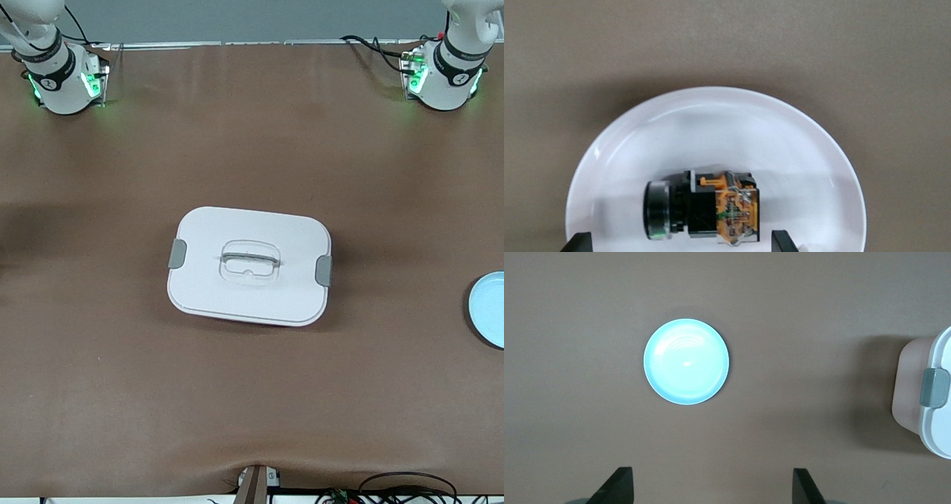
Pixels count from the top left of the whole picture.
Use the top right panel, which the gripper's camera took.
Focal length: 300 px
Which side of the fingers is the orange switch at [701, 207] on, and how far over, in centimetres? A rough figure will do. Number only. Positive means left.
-1
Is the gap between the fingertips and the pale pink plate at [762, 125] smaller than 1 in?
No
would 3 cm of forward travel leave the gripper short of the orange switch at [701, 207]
No
